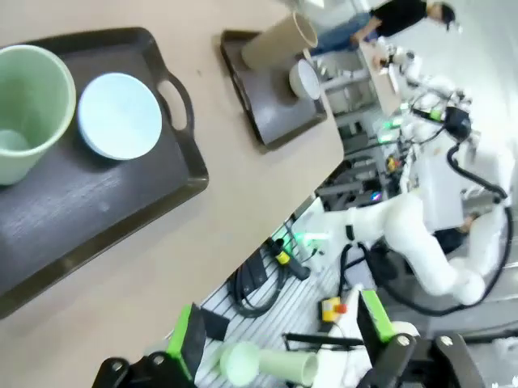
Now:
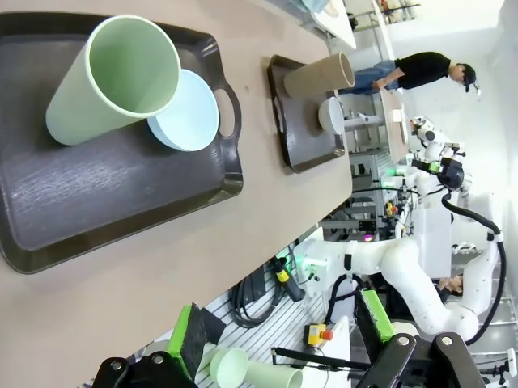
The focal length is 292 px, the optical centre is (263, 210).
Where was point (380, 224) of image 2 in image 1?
[383, 181]
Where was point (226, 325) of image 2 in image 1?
[230, 319]
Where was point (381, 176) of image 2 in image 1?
[377, 132]
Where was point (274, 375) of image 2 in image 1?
[289, 362]
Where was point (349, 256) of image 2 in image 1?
[350, 227]
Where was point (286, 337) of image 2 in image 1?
[298, 317]
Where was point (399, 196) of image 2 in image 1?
[399, 149]
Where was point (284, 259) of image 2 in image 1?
[281, 240]
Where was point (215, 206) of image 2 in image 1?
[183, 206]
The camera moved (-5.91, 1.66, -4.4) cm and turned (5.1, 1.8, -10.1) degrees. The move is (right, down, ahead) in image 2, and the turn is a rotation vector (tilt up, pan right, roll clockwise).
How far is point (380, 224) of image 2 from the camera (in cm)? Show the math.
In image 1: (383, 181)
Lens distortion: too large to triangulate
Depth by eye ≈ 265.8 cm
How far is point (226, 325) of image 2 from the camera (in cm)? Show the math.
In image 1: (230, 319)
Lens distortion: too large to triangulate
Depth by eye ≈ 69.3 cm
